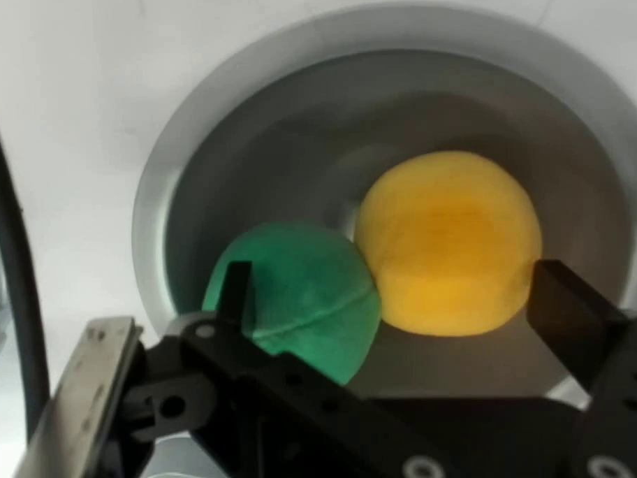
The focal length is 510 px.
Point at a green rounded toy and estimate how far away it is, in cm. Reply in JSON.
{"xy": [310, 302], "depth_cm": 14.5}
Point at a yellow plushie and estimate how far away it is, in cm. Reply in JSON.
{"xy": [448, 244], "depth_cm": 14.5}
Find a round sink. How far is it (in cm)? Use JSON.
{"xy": [409, 28], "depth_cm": 13.0}
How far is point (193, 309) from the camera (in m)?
0.184
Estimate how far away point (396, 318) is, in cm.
15.9
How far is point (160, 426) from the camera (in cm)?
11.4
